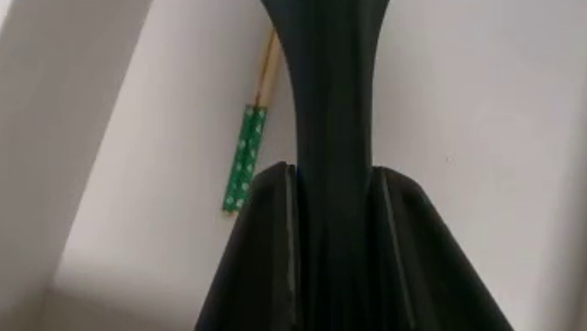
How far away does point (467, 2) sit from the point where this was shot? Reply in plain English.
The scene depth at point (467, 2) is 39.7 centimetres.
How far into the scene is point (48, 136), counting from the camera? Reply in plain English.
Seen from the camera, point (48, 136) lies at a depth of 30.5 centimetres.
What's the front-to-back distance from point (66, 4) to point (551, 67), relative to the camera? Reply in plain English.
The depth of point (551, 67) minus the depth of point (66, 4) comes out to 10.6 centimetres.
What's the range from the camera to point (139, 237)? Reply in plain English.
The distance between the camera and point (139, 237) comes out to 36.5 centimetres.
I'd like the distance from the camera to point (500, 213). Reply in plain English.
Along the camera's viewing axis, point (500, 213) is 37.4 centimetres out.
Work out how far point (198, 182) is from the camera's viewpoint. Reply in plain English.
Point (198, 182) is at a depth of 37.5 centimetres.
